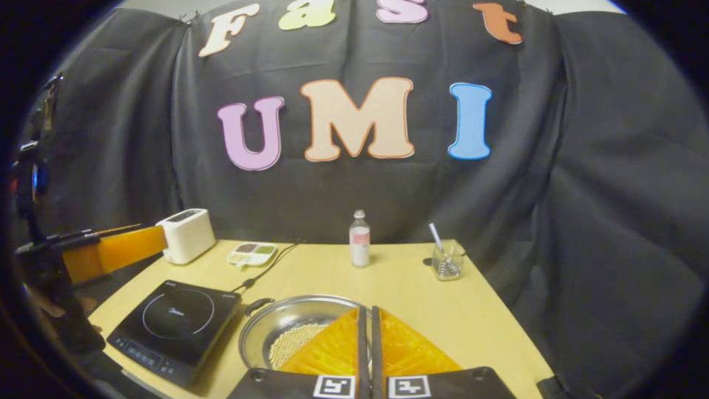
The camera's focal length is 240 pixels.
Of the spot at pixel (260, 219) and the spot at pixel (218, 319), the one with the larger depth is the spot at pixel (260, 219).
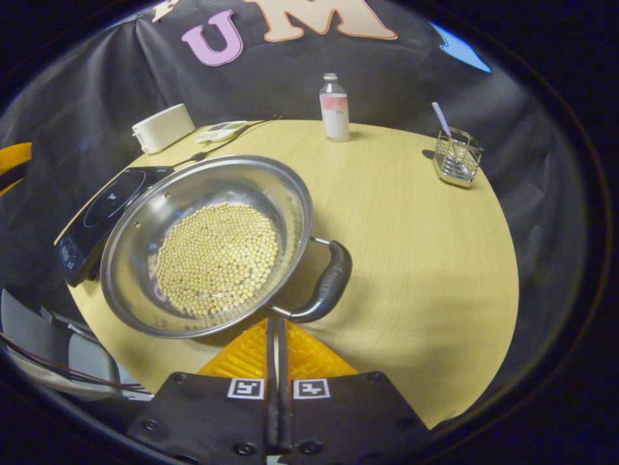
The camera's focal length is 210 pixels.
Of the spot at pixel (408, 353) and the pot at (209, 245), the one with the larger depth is the pot at (209, 245).
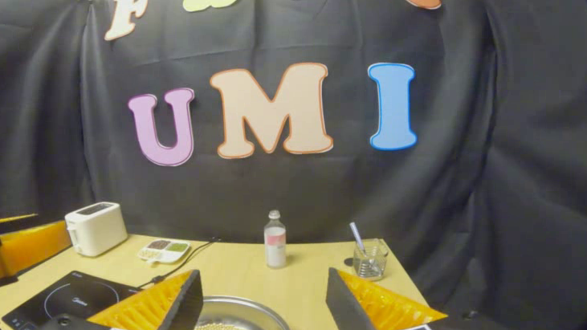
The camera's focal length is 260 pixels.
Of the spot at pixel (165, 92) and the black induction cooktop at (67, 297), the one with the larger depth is the spot at pixel (165, 92).
